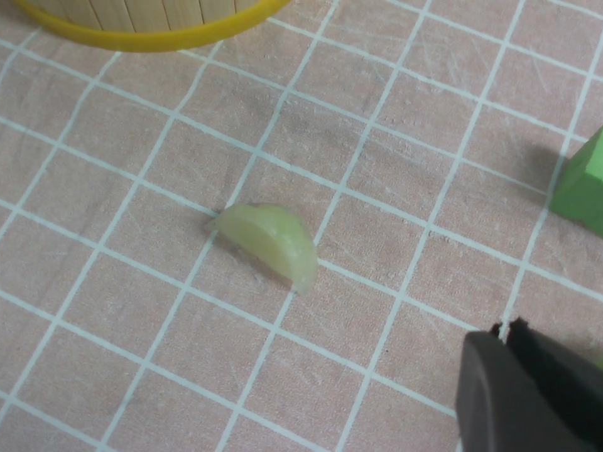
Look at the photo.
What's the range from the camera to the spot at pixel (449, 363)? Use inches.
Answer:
10.7 inches.
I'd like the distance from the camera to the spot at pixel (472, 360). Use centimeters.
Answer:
9.9 centimeters.
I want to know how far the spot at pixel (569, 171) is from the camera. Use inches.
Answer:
11.7 inches.
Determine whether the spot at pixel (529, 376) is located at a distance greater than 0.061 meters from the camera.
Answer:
Yep.
